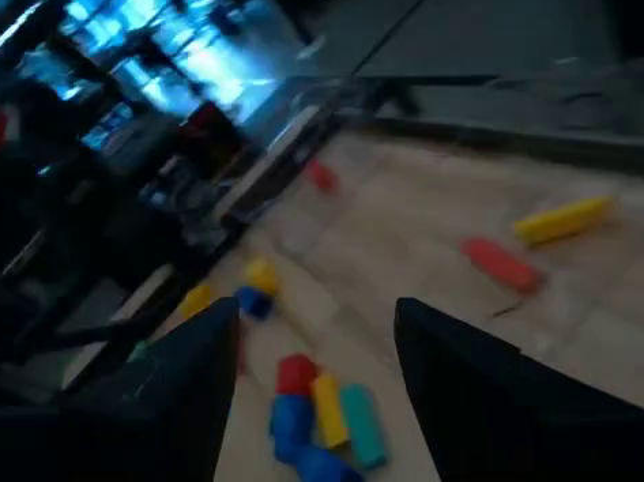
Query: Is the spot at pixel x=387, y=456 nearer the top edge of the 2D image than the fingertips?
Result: No
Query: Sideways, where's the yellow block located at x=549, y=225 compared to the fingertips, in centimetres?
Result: Right 22.5 cm
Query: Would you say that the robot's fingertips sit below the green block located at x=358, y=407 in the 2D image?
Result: No
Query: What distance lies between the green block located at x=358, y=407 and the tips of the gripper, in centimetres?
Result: About 32.7 cm
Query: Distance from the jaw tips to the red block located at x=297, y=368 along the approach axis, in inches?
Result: About 11.2 in
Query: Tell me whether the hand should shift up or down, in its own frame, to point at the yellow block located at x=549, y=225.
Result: Down
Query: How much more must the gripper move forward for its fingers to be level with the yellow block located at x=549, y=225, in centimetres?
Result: About 26.8 cm
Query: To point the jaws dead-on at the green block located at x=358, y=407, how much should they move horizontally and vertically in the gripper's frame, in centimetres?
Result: Right 6.2 cm, then down 22.8 cm
